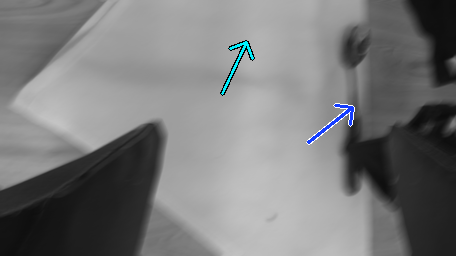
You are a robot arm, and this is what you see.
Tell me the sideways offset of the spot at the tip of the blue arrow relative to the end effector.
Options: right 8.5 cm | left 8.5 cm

right 8.5 cm

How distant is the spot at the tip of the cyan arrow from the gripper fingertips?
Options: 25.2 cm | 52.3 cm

25.2 cm

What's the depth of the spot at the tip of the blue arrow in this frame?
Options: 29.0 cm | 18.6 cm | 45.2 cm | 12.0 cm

45.2 cm

